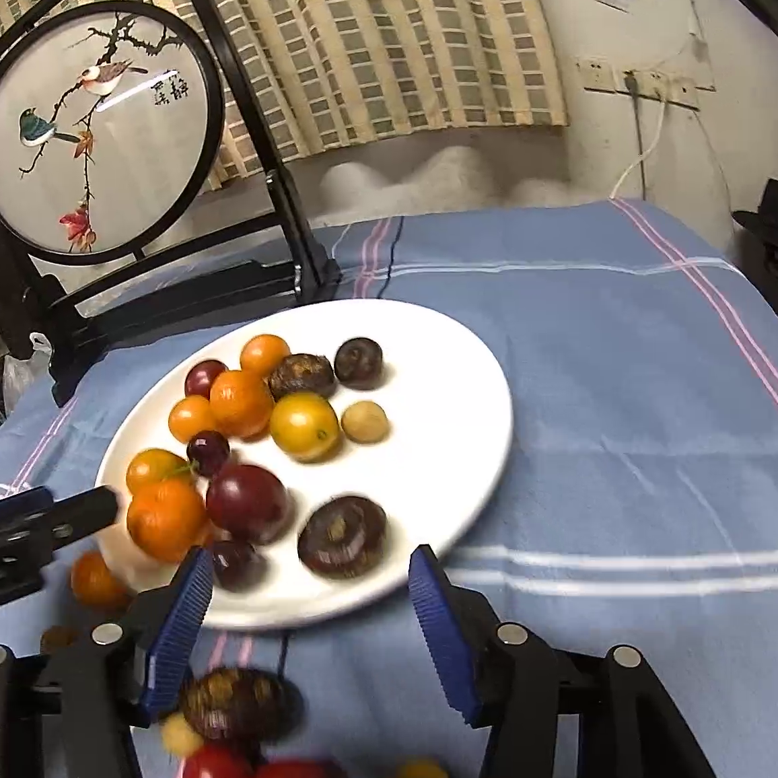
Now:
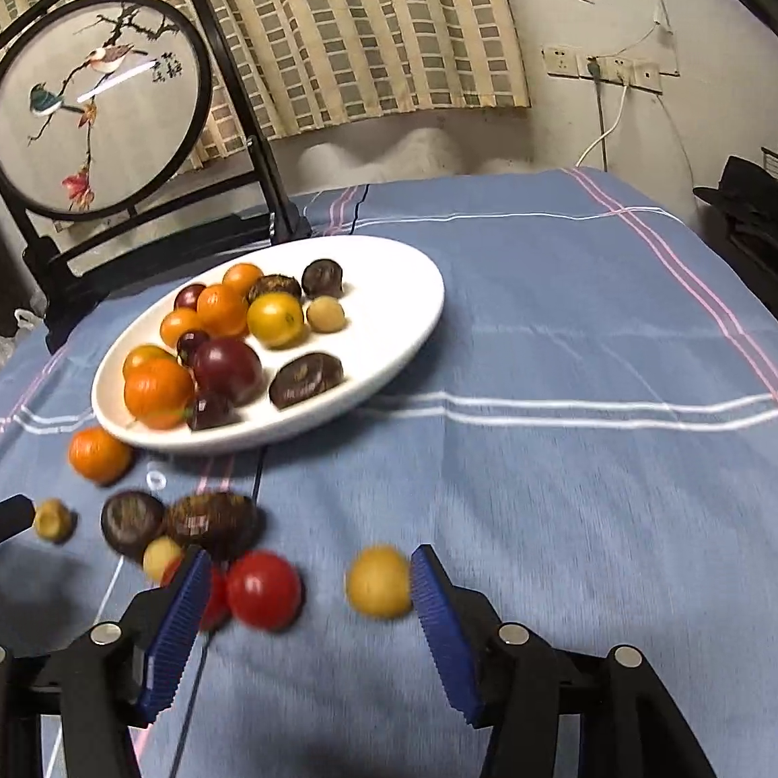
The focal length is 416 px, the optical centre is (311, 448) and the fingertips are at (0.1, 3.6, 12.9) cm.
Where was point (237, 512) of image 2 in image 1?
[264, 713]
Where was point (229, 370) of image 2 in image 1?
[248, 510]
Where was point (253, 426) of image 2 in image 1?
[279, 599]
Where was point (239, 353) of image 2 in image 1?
[261, 487]
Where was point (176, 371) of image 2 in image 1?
[186, 499]
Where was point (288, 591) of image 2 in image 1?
out of view
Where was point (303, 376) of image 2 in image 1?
[339, 536]
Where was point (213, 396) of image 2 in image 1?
[231, 539]
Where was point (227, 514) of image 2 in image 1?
[252, 718]
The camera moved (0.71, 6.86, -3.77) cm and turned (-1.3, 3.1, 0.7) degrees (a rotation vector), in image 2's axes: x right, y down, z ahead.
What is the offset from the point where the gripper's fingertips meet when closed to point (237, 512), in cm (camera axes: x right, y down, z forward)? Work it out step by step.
Same point in image 1: (264, 713)
Lens distortion: too large to triangulate
Depth ≈ 17.1 cm
Right of the camera = (x − centre x) × depth / focal length = (237 − 311) × 17.1 / 416 = -3.0 cm
Down from the camera = (y − centre y) × depth / focal length = (512 − 448) × 17.1 / 416 = 2.6 cm
Offset = (right, down, depth) − fingertips = (-3.0, 2.6, 17.1) − (0.1, 3.6, 12.9) = (-3.1, -1.0, 4.2) cm
Between the fingers? no
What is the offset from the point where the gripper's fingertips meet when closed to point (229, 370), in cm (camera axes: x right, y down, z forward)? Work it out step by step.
Same point in image 1: (248, 510)
Lens distortion: small
Without the rotation = (248, 510) rotated by (1.3, -3.1, -0.7) degrees = (226, 502)
Shift in y = 502 − 370 = 132 px
Pixels from centre = 502 − 448 = 54 px
Depth = (focal length × move down − pixels from centre × move ahead) / shift = (416 × 6.86 − 54 × (-3.77)) / 132 = (2853.76 − (-203.58)) / 132 = 3057.34 / 132 = 23.2 cm
Right of the camera ≈ -4.7 cm
Down from the camera ≈ -4.4 cm
Offset = (right, down, depth) − fingertips = (-4.7, -4.4, 23.2) − (0.1, 3.6, 12.9) = (-4.8, -8.0, 10.3) cm
Between the fingers? no
